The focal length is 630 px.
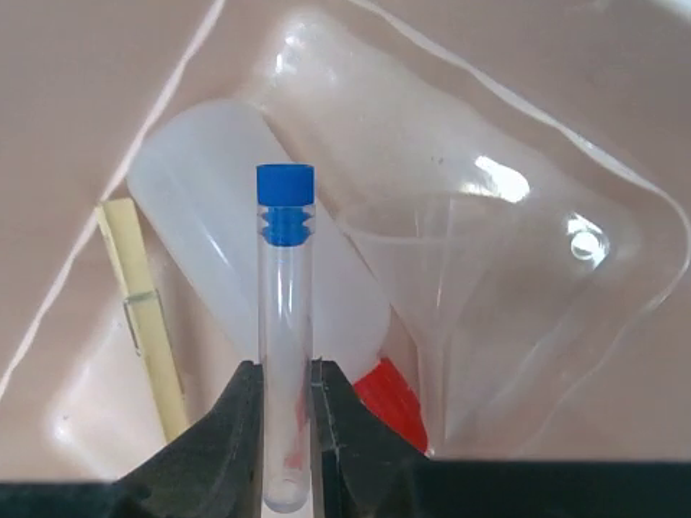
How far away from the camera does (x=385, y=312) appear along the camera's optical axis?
22.1 cm

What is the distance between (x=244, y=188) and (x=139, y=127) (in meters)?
0.052

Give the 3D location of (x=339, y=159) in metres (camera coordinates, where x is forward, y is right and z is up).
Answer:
(0.257, -0.003, 0.040)

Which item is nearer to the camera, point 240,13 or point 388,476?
point 388,476

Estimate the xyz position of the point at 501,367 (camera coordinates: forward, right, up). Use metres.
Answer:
(0.244, 0.059, -0.042)

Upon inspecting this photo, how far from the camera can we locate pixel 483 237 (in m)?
0.243

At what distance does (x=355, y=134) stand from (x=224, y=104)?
58 millimetres

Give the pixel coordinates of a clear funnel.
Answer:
(465, 269)

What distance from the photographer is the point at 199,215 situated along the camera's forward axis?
0.223 meters

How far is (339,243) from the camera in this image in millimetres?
220

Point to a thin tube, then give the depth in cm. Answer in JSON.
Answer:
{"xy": [286, 283], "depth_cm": 13.5}

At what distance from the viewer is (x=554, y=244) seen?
0.775 ft

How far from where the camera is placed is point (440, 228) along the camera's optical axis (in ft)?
0.811

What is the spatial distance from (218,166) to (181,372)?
0.341 feet

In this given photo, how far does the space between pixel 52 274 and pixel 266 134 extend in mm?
106

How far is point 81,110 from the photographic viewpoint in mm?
203

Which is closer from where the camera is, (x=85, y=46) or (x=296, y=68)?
(x=85, y=46)

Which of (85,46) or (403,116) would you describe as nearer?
(85,46)

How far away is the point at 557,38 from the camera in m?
0.142
